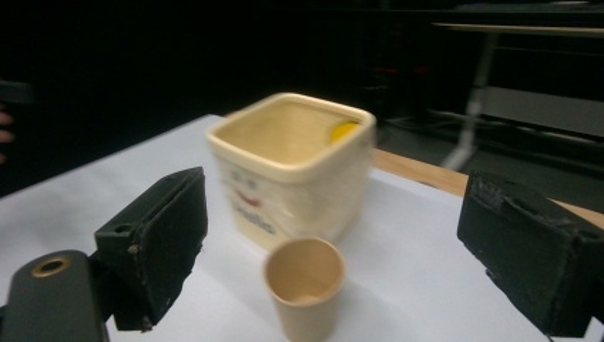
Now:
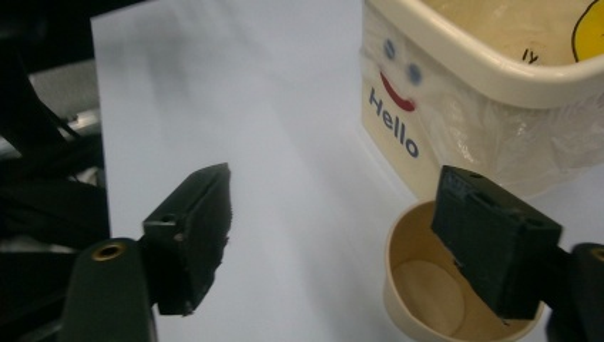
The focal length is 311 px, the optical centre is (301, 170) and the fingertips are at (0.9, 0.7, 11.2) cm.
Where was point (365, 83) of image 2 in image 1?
[229, 200]
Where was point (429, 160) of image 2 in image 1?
[279, 229]
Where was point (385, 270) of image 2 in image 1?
[270, 290]
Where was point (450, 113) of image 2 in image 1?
[275, 197]
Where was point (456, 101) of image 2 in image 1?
[275, 190]
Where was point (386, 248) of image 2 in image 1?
[263, 277]
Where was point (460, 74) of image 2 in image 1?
[270, 176]
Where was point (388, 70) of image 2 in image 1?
[238, 186]
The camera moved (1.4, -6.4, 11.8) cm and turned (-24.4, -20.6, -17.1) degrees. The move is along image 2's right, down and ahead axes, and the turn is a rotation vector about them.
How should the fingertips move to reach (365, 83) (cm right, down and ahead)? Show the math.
Same point in image 1: (229, 200)
Lens distortion: small
Corrected for the turn = (229, 200) rotated by (24.4, 20.6, 17.1) degrees = (356, 58)
Shift in y = 58 − 83 = -25 px
Pixels from centre = 58 − 170 = -112 px
Depth = (focal length × move down − pixels from centre × move ahead) ÷ shift = (311 × (-6.4) − (-112) × 11.8) ÷ (-25) = (-1990.4 − (-1321.6)) ÷ (-25) = -668.8 ÷ (-25) = 26.8 cm
Right of the camera = (x − centre x) × depth ÷ focal length = (365 − 301) × 26.8 ÷ 311 = 5.5 cm
Down from the camera = (y − centre y) × depth ÷ focal length = (83 − 170) × 26.8 ÷ 311 = -7.5 cm
Offset = (right, down, depth) − fingertips = (5.5, -7.5, 26.8) − (0.9, 0.7, 11.2) = (4.6, -8.2, 15.6) cm
Would the fingertips close on that exact spot? no
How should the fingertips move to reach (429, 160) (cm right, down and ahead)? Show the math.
Same point in image 1: (279, 229)
Lens distortion: small
Corrected for the turn = (279, 229) rotated by (24.4, 20.6, 17.1) degrees = (397, 103)
Shift in y = 103 − 160 = -57 px
Pixels from centre = 103 − 170 = -67 px
Depth = (focal length × move down − pixels from centre × move ahead) ÷ shift = (311 × (-6.4) − (-67) × 11.8) ÷ (-57) = (-1990.4 − (-790.6)) ÷ (-57) = -1199.8 ÷ (-57) = 21.0 cm
Right of the camera = (x − centre x) × depth ÷ focal length = (429 − 301) × 21.0 ÷ 311 = 8.6 cm
Down from the camera = (y − centre y) × depth ÷ focal length = (160 − 170) × 21.0 ÷ 311 = -0.7 cm
Offset = (right, down, depth) − fingertips = (8.6, -0.7, 21.0) − (0.9, 0.7, 11.2) = (7.7, -1.4, 9.8) cm
Would the fingertips close on that exact spot? no
